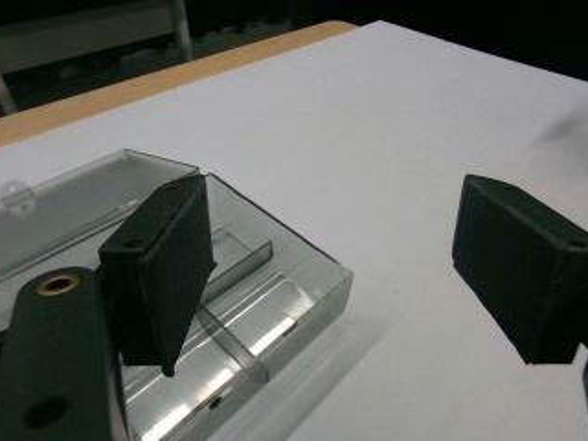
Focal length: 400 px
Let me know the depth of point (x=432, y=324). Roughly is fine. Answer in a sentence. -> Looking through the camera, point (x=432, y=324) is about 0.24 m away.
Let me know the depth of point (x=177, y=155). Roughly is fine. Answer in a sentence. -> Looking through the camera, point (x=177, y=155) is about 0.37 m away.
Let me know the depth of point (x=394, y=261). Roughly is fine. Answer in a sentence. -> Looking through the camera, point (x=394, y=261) is about 0.27 m away.
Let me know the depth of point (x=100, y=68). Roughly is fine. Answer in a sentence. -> Looking through the camera, point (x=100, y=68) is about 2.04 m away.
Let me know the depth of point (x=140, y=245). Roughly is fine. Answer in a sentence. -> Looking through the camera, point (x=140, y=245) is about 0.07 m away.
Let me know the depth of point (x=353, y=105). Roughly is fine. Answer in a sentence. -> Looking through the camera, point (x=353, y=105) is about 0.45 m away.
